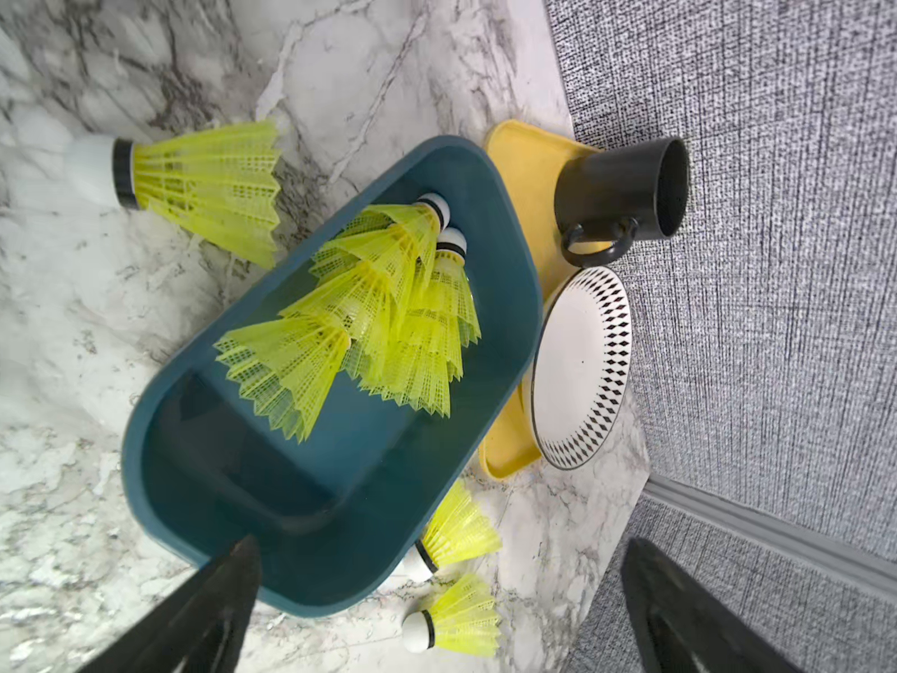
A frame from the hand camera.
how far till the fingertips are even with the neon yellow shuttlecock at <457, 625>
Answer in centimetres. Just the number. 12.3
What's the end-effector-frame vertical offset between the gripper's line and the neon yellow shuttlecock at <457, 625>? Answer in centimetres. 25.9 down
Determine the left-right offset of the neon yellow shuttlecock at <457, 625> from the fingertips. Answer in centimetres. 2.2 right
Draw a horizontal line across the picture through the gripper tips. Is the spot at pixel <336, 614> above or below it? below
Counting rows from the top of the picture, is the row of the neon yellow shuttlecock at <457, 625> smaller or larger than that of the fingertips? larger
